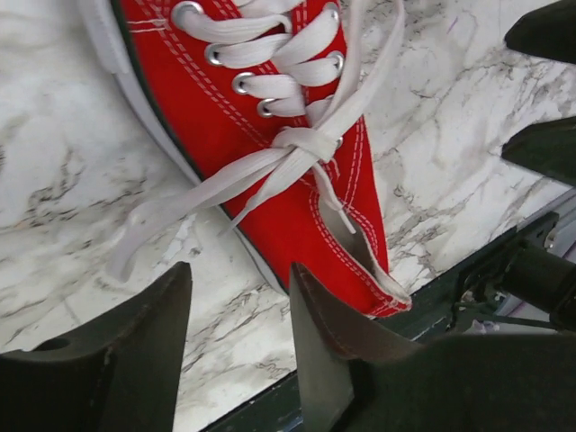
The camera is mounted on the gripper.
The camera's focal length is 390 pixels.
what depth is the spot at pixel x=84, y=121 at Close to 14.7 cm.
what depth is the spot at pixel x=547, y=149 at Close to 12.6 cm.
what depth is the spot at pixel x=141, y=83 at Close to 13.0 cm.
